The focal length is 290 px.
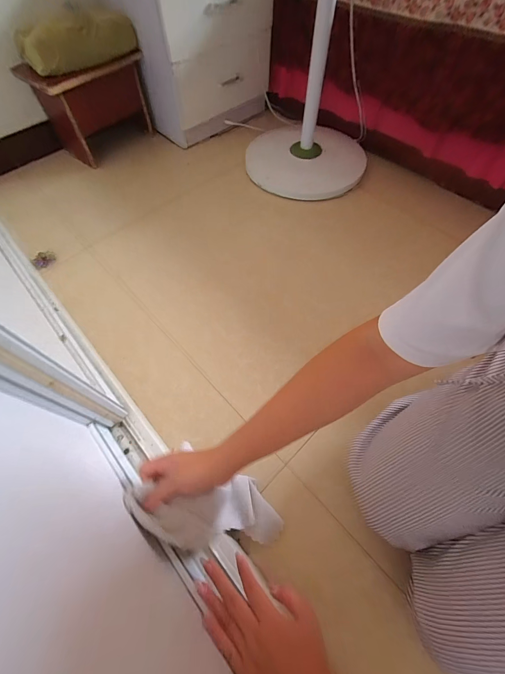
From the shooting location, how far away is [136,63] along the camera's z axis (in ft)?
2.987

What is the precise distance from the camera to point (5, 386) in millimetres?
283

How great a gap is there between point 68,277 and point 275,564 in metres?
0.830

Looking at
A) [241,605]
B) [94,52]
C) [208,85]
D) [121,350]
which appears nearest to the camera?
[241,605]

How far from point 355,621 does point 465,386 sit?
1.352ft

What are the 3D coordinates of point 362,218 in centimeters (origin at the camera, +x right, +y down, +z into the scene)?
(34.9, -38.2, 91.9)

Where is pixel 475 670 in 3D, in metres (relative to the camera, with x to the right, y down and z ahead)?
(0.257, 0.384, 0.351)

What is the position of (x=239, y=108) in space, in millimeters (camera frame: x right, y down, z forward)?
(-54, -924, 1130)

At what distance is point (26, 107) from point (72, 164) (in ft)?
0.719

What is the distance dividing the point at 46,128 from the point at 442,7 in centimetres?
130.5

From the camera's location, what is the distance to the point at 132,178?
0.958m

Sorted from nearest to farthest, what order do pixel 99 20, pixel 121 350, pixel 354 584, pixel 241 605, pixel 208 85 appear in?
1. pixel 241 605
2. pixel 354 584
3. pixel 121 350
4. pixel 99 20
5. pixel 208 85

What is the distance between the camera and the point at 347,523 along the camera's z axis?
526 millimetres

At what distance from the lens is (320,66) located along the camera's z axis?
0.803 meters

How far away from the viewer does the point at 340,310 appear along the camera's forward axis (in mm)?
726

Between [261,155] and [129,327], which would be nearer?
[129,327]

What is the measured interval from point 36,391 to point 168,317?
41.1 centimetres

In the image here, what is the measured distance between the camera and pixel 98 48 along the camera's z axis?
854mm

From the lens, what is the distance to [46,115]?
1010mm

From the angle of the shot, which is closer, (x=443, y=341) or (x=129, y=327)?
(x=443, y=341)

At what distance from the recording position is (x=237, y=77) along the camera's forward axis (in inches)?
41.39

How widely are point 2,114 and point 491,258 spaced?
1500 millimetres

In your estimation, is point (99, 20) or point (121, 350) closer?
point (121, 350)
